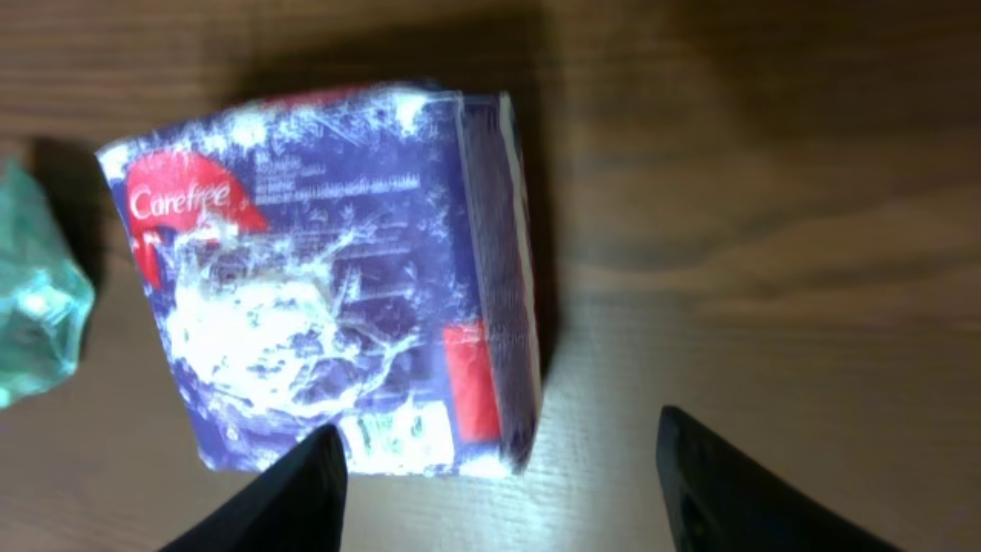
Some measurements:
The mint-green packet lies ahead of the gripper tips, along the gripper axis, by 12.3 cm.
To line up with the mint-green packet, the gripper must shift left.
